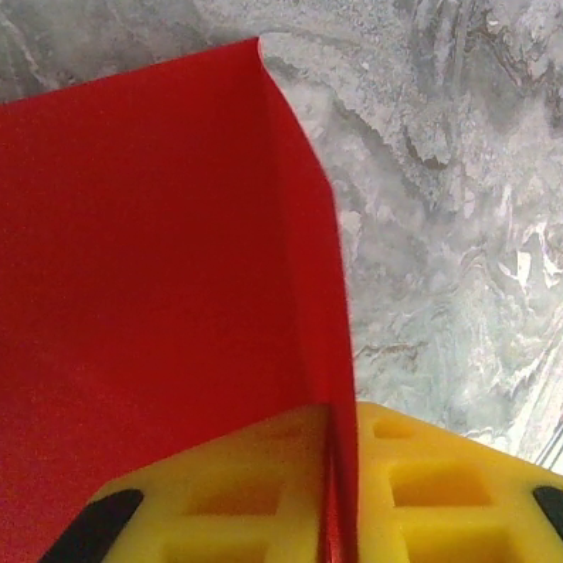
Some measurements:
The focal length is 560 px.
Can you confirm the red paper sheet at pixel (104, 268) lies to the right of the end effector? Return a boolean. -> False
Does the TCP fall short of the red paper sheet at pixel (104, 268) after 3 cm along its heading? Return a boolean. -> False
